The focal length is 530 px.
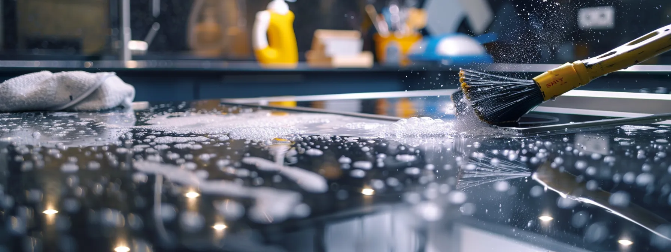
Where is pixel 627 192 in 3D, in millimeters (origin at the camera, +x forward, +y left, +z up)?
(323, -177, -41)

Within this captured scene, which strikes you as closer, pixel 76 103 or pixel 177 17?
pixel 76 103

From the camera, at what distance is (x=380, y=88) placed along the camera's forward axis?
2156mm

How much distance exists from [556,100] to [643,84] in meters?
0.58

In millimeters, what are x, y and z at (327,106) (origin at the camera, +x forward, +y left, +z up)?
(1009, 16, 37)

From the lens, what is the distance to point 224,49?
2531mm

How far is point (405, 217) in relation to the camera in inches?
10.5

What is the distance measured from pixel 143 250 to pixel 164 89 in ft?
4.80

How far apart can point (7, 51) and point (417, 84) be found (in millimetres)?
1600

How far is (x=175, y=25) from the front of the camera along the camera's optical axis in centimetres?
238

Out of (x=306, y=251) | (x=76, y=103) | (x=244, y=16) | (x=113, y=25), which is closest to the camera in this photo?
(x=306, y=251)

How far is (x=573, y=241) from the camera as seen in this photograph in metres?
0.24

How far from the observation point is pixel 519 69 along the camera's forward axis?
0.78 m

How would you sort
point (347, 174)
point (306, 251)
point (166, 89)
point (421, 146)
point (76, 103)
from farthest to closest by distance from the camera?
point (166, 89) > point (76, 103) > point (421, 146) > point (347, 174) > point (306, 251)

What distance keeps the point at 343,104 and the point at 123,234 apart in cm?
88

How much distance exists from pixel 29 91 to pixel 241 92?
3.16 feet

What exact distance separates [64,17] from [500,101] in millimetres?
2024

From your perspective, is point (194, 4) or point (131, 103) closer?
point (131, 103)

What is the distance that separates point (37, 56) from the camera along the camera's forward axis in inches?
80.9

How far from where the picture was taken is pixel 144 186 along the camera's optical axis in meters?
0.32

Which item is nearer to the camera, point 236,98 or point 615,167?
point 615,167

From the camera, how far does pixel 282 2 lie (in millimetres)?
2344

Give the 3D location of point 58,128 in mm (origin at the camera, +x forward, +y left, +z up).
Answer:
(619, 323, -3)
